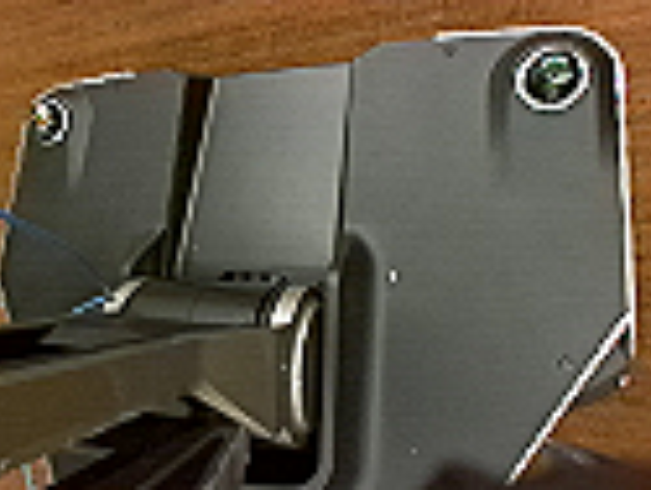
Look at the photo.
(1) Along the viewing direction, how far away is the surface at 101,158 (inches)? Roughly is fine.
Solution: 21
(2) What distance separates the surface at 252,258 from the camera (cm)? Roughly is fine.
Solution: 49
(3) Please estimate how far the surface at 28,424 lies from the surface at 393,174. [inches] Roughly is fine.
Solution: 13
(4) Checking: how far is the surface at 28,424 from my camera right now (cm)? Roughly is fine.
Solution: 16
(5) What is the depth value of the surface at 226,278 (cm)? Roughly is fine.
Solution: 48
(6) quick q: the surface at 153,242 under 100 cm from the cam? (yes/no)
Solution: Yes.
